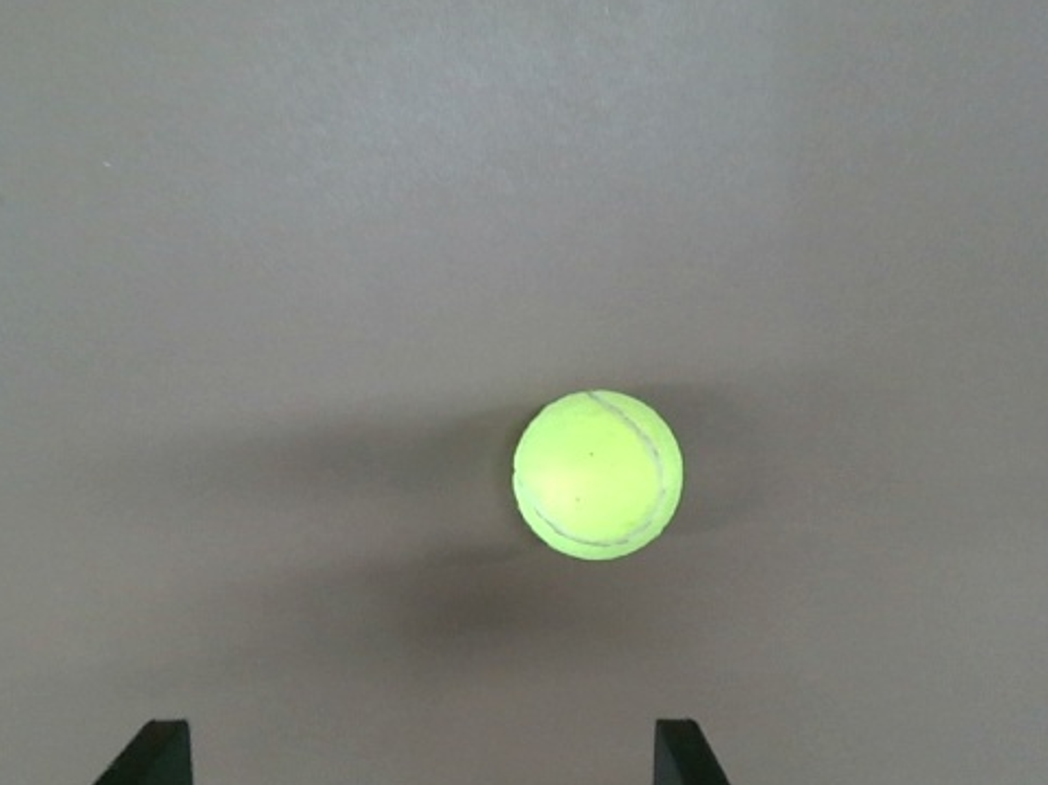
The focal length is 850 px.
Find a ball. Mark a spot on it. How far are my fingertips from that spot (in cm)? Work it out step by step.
Where the fingertips would meet: at (423, 741), depth ≈ 16.4 cm
Ball: at (600, 479), depth ≈ 31.4 cm
Ahead = object depth - fingertip depth = 31.4 - 16.4 = 15.0 cm
Right of the fingertips ≈ 5.6 cm
Down from the fingertips ≈ -4.0 cm
Straight-line distance = sqrt(ahead^2 + right^2 + down^2) = sqrt(15.0^2 + 5.6^2 + (-4.0)^2) = 16.5 cm
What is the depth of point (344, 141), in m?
0.341
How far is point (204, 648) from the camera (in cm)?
38.3
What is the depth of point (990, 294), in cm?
35.5
